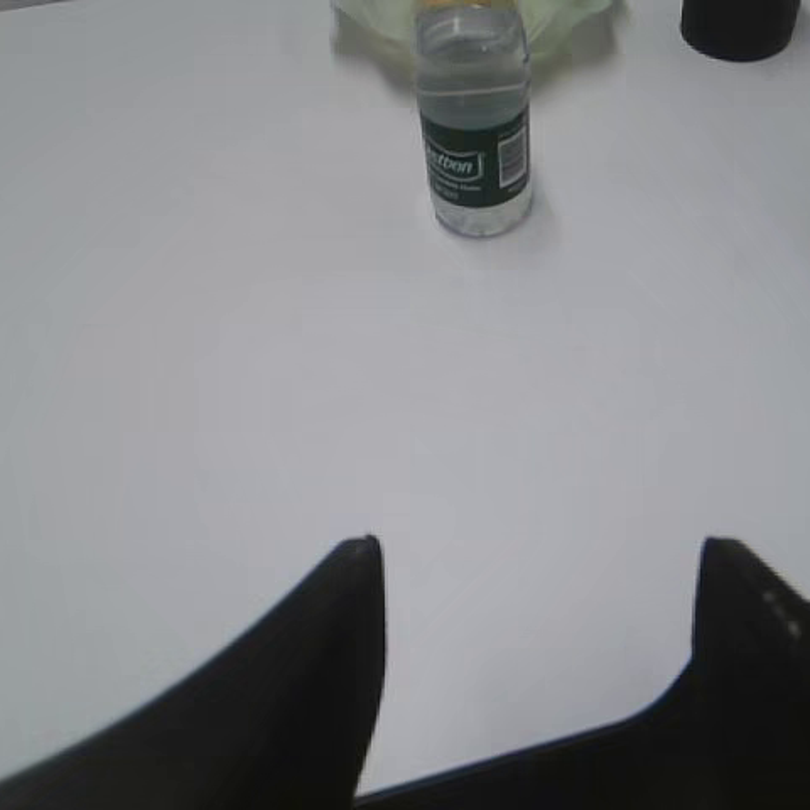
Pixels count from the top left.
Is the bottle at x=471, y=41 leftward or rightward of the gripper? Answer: Left.
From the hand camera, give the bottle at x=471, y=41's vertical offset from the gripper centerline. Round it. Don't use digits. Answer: Eight centimetres up.
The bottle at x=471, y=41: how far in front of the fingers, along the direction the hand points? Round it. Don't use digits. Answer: Thirty-one centimetres.
